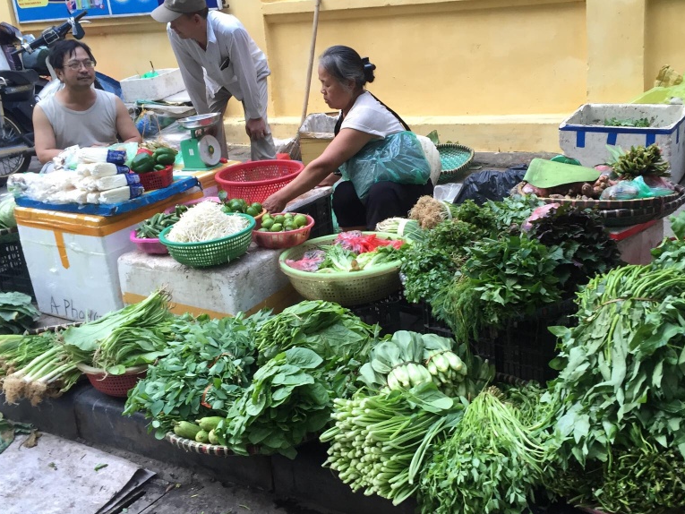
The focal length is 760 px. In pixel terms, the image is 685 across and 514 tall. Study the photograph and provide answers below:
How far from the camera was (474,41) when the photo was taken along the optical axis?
286 inches

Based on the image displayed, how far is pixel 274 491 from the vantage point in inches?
128

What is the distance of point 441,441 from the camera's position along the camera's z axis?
265 centimetres

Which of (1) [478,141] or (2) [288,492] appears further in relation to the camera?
(1) [478,141]

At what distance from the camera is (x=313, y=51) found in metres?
7.98

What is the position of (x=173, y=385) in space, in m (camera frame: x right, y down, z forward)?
(-0.71, 0.54, 3.24)

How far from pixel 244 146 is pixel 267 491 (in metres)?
6.20

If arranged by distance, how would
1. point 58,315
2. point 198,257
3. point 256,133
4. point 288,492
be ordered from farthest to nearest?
point 256,133 > point 58,315 > point 198,257 > point 288,492

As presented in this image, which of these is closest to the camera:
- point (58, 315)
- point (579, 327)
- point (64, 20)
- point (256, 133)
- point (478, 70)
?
point (579, 327)

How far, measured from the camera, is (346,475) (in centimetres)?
279

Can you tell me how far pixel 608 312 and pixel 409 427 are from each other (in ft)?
2.64

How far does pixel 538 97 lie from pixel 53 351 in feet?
16.6

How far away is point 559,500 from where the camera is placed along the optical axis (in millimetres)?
2551

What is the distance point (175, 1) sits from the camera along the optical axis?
560 cm

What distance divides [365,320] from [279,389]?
97 centimetres

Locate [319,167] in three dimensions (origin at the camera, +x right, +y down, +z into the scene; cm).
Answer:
(-13, -52, 434)

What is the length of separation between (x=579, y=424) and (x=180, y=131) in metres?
6.60

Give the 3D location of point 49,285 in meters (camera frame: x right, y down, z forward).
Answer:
(-1.79, 0.17, 4.76)

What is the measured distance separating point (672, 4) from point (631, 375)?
511 cm

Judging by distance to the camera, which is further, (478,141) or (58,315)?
(478,141)

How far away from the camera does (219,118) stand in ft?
17.4

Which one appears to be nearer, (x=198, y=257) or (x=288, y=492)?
(x=288, y=492)

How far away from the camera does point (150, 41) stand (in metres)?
9.39
